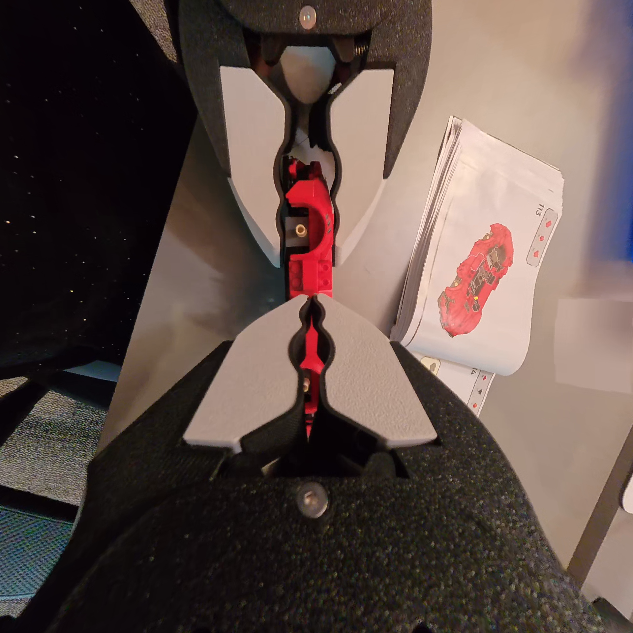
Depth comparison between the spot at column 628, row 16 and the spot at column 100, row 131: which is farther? Farther: the spot at column 628, row 16
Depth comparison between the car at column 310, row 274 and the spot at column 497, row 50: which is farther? Farther: the spot at column 497, row 50
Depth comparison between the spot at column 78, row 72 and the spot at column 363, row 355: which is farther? Farther: the spot at column 78, row 72
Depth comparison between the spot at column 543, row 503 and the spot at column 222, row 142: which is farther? Farther: the spot at column 543, row 503
